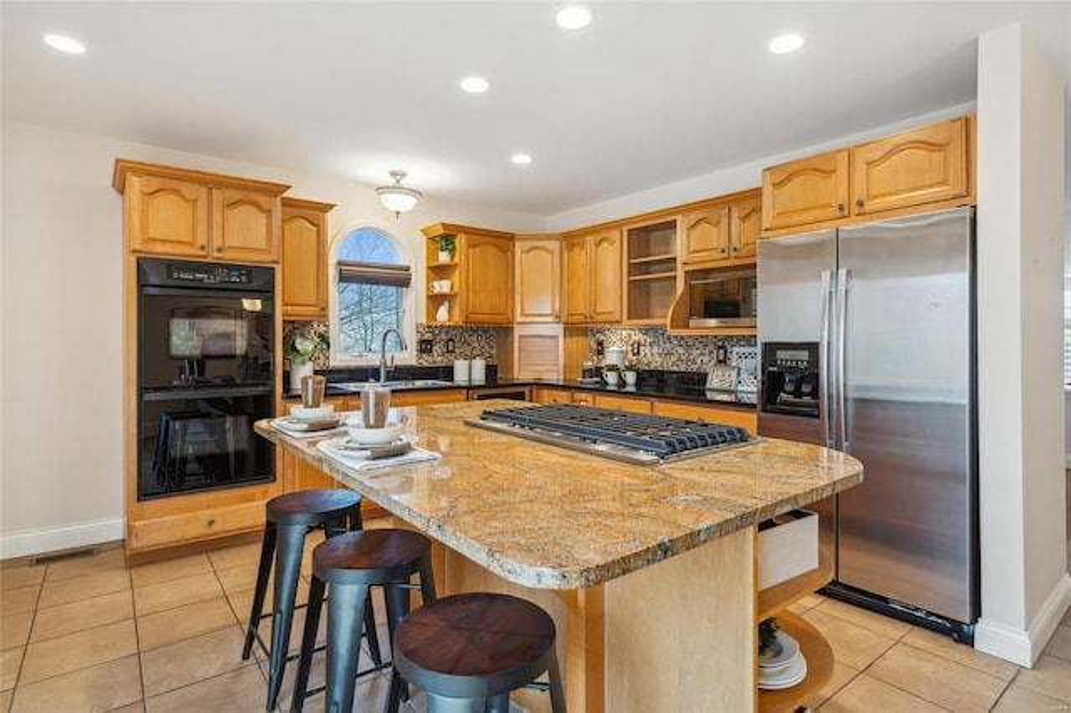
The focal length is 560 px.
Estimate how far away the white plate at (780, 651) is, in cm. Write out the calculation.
Edges: (759, 653), (801, 653)
Real size ≈ 11.6 cm
Apparent size = 801 − 759 = 42 px
Depth = focal length × real size ÷ apparent size = 560 × 11.6 ÷ 42 = 154.7 cm
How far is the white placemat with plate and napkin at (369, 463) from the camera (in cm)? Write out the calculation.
Edges: (316, 449), (440, 458)
Real size ≈ 35.5 cm
Apparent size = √((440 − 316)² + (458 − 449)²) = 124 px
Depth = focal length × real size ÷ apparent size = 560 × 35.5 ÷ 124 = 160.3 cm
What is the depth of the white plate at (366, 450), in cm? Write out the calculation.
Edges: (319, 446), (413, 445)
Real size ≈ 27.6 cm
Apparent size = √((413 − 319)² + (446 − 445)²) = 94 px
Depth = focal length × real size ÷ apparent size = 560 × 27.6 ÷ 94 = 164.4 cm
